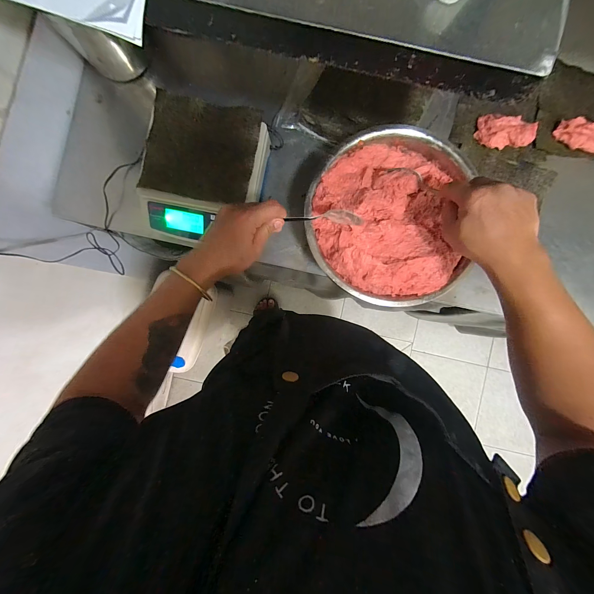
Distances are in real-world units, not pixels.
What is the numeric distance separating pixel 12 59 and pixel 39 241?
0.304 meters

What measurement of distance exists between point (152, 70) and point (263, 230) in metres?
0.502

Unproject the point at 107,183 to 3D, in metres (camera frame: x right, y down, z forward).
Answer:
(-0.376, -0.225, 0.515)

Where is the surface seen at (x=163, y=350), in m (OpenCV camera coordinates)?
(-0.177, 0.070, 0.344)

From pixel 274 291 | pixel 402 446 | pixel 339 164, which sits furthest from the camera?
pixel 274 291

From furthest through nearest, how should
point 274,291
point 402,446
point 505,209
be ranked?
1. point 274,291
2. point 505,209
3. point 402,446

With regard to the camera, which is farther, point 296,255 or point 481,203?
point 296,255

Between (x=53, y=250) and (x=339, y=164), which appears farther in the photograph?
(x=53, y=250)

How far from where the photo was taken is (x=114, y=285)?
2.444 ft

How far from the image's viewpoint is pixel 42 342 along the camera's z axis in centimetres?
62.4

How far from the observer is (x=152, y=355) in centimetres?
33.0

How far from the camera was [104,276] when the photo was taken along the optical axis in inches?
28.05

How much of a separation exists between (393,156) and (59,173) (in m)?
0.674

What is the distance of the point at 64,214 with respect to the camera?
0.582m

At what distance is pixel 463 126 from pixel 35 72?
32.26 inches

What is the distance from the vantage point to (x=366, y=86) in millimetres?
473

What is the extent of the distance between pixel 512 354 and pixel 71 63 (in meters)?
0.918

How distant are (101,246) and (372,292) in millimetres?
575

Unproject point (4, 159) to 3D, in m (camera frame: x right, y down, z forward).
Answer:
(-0.517, -0.242, 0.459)

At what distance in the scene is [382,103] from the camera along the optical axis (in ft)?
1.565

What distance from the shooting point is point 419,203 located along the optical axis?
1.482ft

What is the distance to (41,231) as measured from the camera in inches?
21.50

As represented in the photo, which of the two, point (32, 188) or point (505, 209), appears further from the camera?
point (32, 188)
